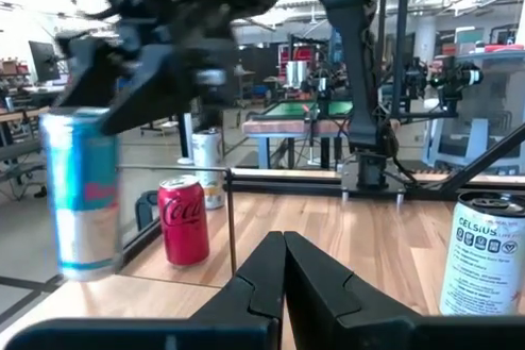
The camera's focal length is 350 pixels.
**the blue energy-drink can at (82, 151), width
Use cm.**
Approx. 4.9 centimetres

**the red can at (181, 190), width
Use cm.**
Approx. 6.2 centimetres

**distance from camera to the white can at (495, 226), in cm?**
Approx. 25.5 centimetres

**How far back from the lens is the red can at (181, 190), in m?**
Approx. 0.467 metres

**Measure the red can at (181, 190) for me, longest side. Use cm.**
Approx. 12.7 centimetres

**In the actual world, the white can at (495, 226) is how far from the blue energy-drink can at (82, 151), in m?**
Approx. 0.305 metres

